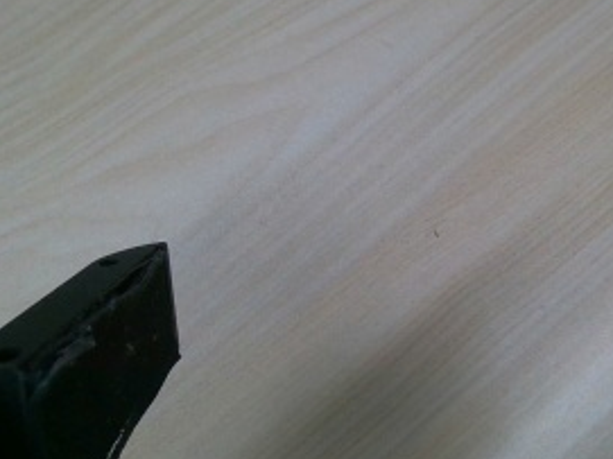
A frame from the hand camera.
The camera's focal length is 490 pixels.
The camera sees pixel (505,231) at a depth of 14.8 cm.
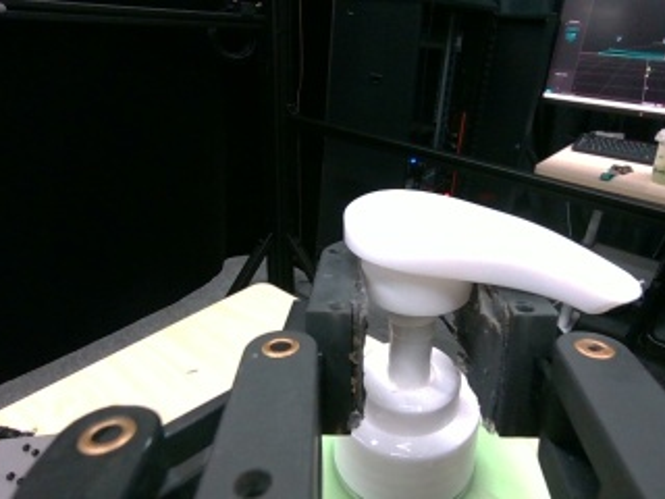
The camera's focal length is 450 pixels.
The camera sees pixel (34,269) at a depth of 130.7 cm.
